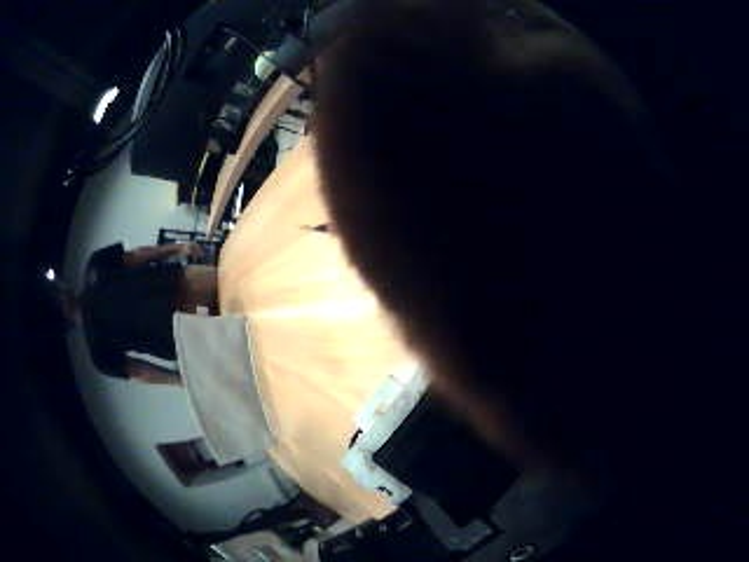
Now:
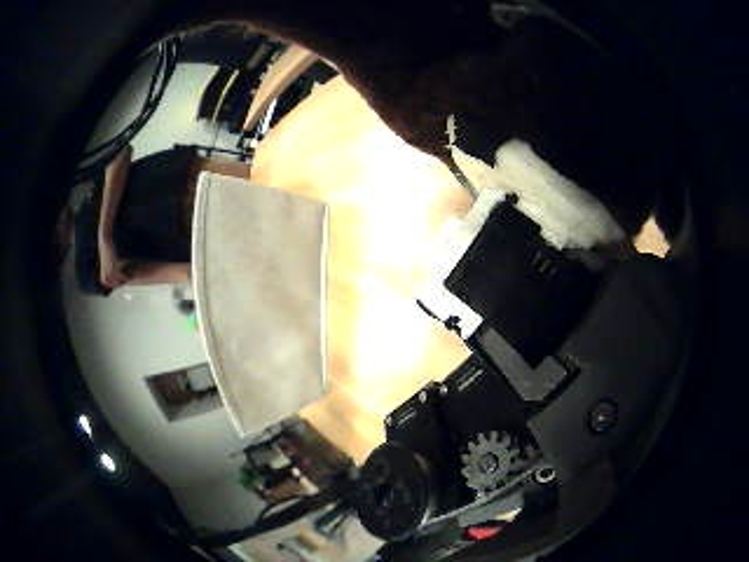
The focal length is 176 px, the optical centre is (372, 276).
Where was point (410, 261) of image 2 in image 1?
[276, 357]
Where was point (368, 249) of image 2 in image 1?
[263, 349]
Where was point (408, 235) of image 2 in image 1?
[272, 342]
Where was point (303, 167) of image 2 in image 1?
[237, 286]
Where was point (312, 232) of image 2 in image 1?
[240, 339]
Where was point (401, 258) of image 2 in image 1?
[273, 356]
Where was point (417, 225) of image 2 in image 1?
[273, 337]
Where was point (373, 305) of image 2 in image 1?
[272, 382]
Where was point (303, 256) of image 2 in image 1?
[236, 354]
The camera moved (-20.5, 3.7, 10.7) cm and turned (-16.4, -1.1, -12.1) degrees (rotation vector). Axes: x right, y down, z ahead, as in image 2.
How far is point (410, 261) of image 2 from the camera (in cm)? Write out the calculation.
Match in image 1: (276, 357)
Lens distortion: too large to triangulate
Estimated depth ≈ 16.8 cm
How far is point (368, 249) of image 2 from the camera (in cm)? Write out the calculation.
Match in image 1: (263, 349)
Lens distortion: too large to triangulate
Estimated depth ≈ 19.7 cm
